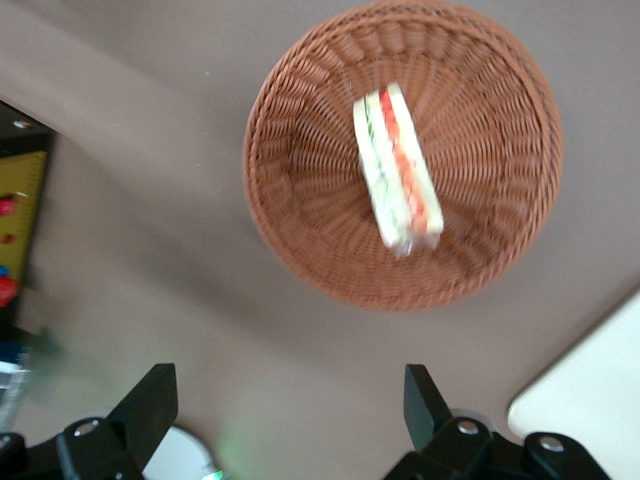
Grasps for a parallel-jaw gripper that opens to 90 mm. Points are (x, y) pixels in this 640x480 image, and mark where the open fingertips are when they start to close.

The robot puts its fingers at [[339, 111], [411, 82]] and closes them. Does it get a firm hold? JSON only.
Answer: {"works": false, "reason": "off_balance"}

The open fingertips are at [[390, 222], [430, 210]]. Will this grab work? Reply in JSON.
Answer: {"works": false, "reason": "too_narrow"}

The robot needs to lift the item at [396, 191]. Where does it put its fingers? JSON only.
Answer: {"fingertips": [[350, 206], [455, 176]]}

